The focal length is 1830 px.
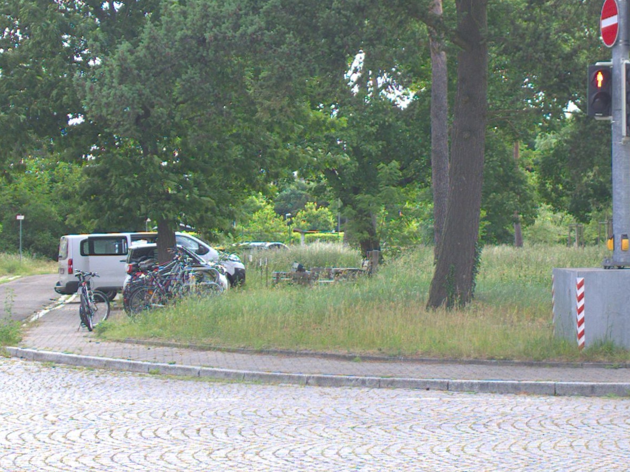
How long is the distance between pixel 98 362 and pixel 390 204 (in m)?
39.5

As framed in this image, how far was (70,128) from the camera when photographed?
40686mm

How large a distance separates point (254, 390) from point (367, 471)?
748 centimetres

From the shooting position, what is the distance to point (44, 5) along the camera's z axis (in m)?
37.9

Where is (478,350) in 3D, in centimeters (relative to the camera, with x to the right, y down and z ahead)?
(192, 133, 2157)

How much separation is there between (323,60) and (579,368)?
6.41 m

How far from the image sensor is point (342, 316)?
92.9 ft

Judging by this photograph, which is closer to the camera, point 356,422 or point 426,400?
point 356,422

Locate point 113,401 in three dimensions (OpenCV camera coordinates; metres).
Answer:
(-1.91, 1.57, 17.37)

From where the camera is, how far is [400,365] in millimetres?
21835

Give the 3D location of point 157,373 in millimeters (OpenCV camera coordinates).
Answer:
(-1931, 1674, 22442)

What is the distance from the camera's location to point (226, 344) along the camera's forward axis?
80.5ft

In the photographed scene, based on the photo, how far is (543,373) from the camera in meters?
20.5

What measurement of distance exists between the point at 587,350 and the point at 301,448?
836cm

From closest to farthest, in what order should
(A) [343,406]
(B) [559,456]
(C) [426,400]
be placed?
1. (B) [559,456]
2. (A) [343,406]
3. (C) [426,400]

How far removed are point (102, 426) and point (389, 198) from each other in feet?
152

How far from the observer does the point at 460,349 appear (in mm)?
22070

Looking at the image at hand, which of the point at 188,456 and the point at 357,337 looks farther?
the point at 357,337

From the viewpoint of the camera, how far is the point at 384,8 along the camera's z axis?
26.6 m

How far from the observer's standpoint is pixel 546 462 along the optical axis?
41.0 feet

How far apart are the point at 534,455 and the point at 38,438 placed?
387cm

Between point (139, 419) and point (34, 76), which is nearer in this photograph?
point (139, 419)

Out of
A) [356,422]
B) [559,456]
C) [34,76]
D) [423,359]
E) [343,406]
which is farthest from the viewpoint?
[34,76]
